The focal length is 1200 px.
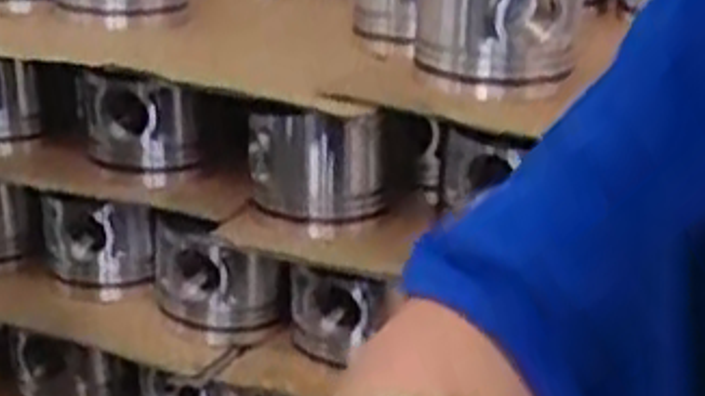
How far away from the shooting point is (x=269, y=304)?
91.4 cm

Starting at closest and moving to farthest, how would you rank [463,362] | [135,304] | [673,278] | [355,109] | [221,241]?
1. [673,278]
2. [463,362]
3. [355,109]
4. [221,241]
5. [135,304]

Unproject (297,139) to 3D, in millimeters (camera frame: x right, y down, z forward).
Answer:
(-39, -41, 851)

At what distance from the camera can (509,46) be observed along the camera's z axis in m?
0.813

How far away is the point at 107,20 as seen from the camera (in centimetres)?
96.3

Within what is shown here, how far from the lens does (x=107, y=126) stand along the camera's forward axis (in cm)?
91.0

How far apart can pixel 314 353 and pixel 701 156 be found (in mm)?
670

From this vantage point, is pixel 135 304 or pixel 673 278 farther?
pixel 135 304

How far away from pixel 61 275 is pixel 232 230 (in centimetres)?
19.5

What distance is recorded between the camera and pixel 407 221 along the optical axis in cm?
88.4

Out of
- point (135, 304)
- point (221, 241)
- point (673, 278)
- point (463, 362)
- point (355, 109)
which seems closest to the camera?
point (673, 278)

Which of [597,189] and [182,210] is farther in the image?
[182,210]

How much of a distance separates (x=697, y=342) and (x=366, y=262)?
0.580 m

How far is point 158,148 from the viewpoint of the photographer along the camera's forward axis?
3.067 ft

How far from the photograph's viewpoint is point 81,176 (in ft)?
3.108

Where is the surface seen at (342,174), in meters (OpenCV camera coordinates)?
(-0.007, -0.017, 0.856)

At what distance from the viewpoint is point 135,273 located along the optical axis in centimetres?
97.1

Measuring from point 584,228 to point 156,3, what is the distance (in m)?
0.748

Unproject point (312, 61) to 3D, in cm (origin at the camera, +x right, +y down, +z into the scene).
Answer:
(-3.6, -12.2, 108.5)

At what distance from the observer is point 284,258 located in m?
0.862

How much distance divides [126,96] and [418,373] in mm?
626

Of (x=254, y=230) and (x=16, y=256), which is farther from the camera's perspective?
(x=16, y=256)

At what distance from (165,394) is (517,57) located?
1.255 ft
